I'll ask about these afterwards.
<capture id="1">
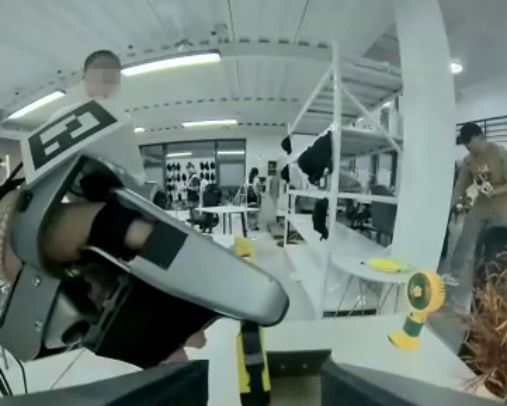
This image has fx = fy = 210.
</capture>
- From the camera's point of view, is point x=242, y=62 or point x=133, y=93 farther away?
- I'd go with point x=133, y=93.
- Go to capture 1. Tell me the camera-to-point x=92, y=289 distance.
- 11.0 centimetres, roughly.
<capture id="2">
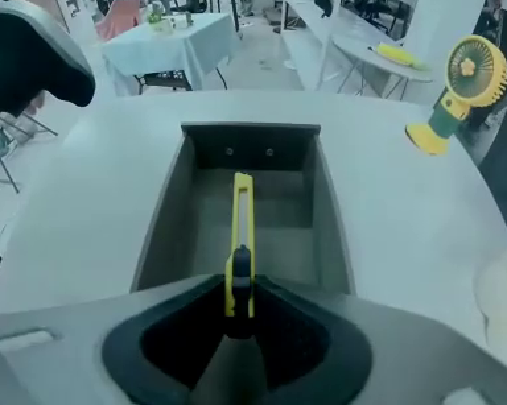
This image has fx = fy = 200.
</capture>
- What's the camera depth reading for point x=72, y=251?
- That's 13.9 centimetres.
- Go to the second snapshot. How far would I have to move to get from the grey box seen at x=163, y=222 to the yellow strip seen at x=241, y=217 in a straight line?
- Around 4.8 centimetres.
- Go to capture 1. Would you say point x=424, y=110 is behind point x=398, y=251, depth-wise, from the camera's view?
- No.
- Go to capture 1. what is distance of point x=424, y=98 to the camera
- The camera is 101.8 centimetres from point x=424, y=98.
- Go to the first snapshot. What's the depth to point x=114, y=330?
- Roughly 10.6 centimetres.
